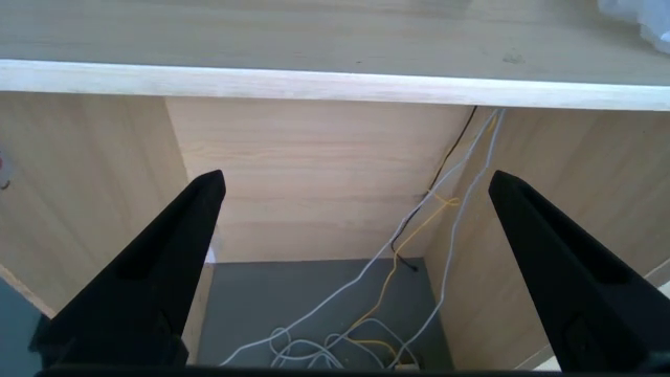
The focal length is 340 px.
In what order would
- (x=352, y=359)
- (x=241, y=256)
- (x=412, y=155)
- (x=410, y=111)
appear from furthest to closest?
1. (x=241, y=256)
2. (x=352, y=359)
3. (x=412, y=155)
4. (x=410, y=111)

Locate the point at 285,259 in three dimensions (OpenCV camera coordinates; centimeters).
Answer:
(-14.9, 20.1, 114.4)

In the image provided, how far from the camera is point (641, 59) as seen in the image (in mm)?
256

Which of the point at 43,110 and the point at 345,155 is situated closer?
the point at 43,110

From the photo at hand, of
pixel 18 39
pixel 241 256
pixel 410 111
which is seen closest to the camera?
pixel 18 39

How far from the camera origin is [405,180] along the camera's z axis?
0.917 metres

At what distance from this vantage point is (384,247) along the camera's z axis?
1.131 meters

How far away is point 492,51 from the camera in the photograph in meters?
0.238

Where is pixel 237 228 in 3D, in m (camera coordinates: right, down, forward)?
(-0.270, 0.089, 1.005)

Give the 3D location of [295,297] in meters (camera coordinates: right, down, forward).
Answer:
(-0.107, 0.306, 1.069)

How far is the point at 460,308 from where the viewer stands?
95.7 cm

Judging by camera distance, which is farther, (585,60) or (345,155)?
(345,155)

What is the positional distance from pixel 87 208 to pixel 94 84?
1.027 ft

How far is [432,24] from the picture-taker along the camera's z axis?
0.253 metres

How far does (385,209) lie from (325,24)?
78.5 cm

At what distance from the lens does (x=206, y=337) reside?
0.989 metres

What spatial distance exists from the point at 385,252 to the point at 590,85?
3.127 ft

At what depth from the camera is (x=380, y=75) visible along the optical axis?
0.217m

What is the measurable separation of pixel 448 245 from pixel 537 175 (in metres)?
0.397

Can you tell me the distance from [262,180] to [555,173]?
633mm

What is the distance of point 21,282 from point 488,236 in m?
0.824

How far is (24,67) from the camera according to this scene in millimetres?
200

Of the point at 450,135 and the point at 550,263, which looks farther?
the point at 450,135
